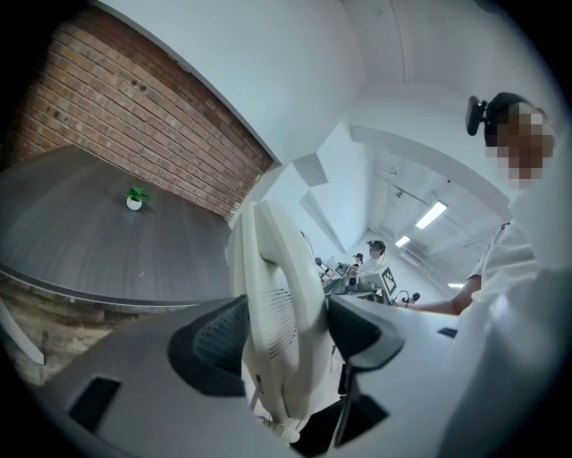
- how far is the surface at (302,211) from the surface at (206,147) in real life
Tell me briefly.
- Approximately 1.38 meters.
- How far away from the viewer does the surface at (296,118) sit? Tell me briefly.
- Around 0.88 meters.
- Can you measure the surface at (338,127) to the surface at (368,173)? Answer in a sentence.
- It comes to 1.94 meters.
- What's the distance from my viewpoint to the surface at (302,211)? Tell me briefly.
- Looks like 1.85 meters.
- Say which is more distant from the camera: the surface at (368,173) or the surface at (355,167). Tell me briefly.
- The surface at (368,173), I'd say.
- So how far away from us is the surface at (331,215) in this picture? Answer in a sentence.
- It's 2.14 meters away.
- What's the camera depth reading for the surface at (206,147)? Tell me briefly.
- 0.73 meters from the camera.
